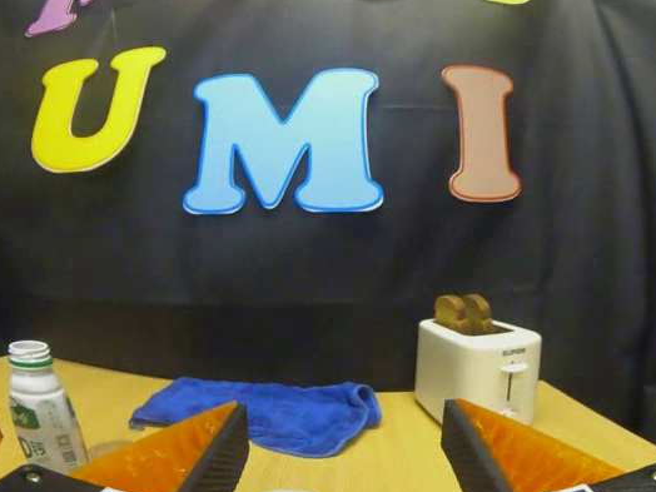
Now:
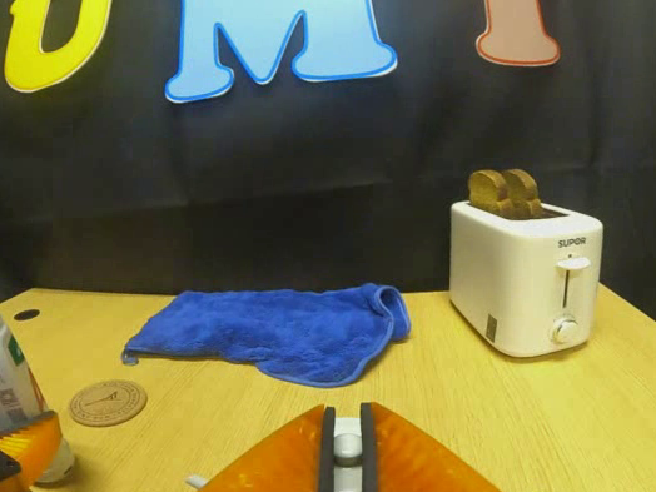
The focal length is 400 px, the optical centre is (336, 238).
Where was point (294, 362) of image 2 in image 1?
[285, 438]
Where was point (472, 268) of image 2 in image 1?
[433, 372]
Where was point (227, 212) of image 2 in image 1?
[226, 312]
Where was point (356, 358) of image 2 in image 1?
[336, 438]
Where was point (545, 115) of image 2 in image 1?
[504, 242]
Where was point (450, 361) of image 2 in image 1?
[413, 443]
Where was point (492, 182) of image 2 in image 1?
[454, 305]
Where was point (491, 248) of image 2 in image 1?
[449, 357]
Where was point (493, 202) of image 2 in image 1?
[454, 321]
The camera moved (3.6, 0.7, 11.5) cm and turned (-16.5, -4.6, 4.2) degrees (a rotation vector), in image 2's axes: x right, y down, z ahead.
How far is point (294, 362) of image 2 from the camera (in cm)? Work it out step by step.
Match in image 1: (285, 438)
Lens distortion: too large to triangulate
Depth ≈ 42.5 cm
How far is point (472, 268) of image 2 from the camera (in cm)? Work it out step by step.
Match in image 1: (433, 372)
Lens distortion: too large to triangulate
Depth ≈ 49.0 cm
